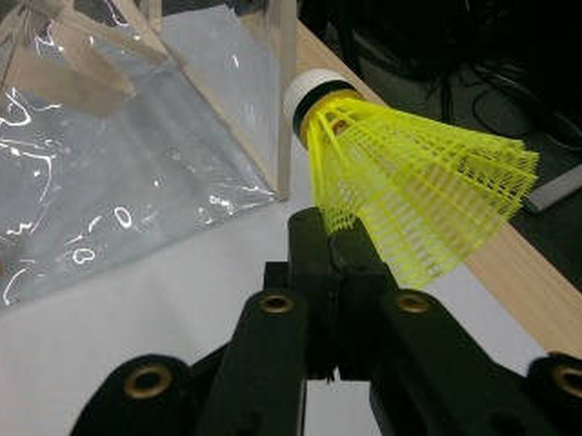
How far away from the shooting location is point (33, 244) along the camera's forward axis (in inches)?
11.42

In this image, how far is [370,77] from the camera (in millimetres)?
1543

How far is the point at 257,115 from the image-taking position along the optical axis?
399mm

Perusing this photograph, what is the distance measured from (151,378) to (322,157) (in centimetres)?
7.7

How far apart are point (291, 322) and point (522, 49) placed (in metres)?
1.964

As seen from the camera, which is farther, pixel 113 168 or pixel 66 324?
pixel 113 168

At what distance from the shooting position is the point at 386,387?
0.073 metres

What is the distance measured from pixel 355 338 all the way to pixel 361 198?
44 mm

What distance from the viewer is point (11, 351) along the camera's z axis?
0.816ft

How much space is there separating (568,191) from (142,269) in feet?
4.666

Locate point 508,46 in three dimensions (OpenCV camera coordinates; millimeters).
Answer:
(929, -736, 1684)

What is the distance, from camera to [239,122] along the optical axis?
15.33 inches

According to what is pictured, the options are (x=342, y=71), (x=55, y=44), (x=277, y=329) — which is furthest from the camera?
(x=342, y=71)

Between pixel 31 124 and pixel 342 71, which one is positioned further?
pixel 342 71

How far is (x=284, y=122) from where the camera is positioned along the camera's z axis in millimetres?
279

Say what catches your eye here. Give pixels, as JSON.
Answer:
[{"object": "mesh skirt", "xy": [411, 186]}]

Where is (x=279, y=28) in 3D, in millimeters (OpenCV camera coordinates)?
(-7, -110, 228)

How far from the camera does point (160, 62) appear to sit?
0.945 ft
